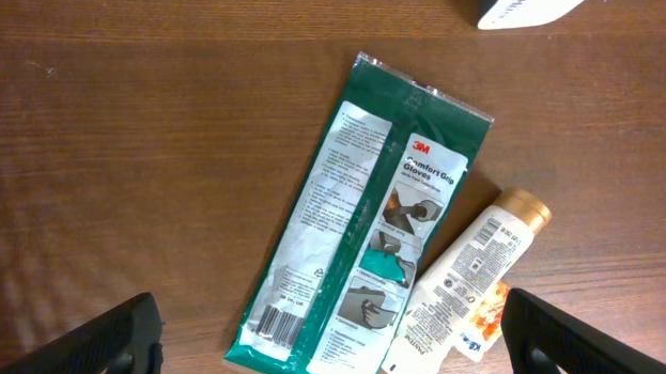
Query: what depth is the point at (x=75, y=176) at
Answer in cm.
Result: 29.4cm
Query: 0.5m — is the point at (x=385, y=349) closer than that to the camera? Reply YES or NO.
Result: YES
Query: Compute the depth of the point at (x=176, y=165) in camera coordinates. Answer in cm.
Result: 30.6cm
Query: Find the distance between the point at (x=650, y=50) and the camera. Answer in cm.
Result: 37.8cm
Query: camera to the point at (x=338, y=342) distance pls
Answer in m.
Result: 0.316m
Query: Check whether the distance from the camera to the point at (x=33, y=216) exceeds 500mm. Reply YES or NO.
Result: NO
